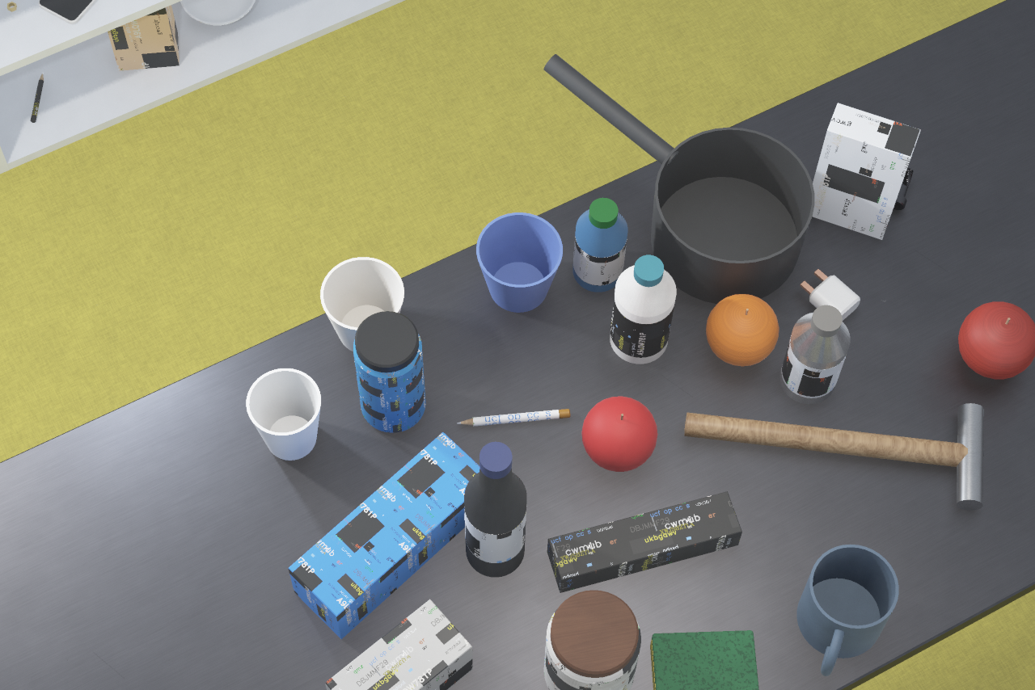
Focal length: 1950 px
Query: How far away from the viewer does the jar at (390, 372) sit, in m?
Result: Roughly 1.92 metres
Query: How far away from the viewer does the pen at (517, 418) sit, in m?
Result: Roughly 2.04 metres
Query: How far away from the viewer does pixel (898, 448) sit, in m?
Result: Roughly 2.02 metres
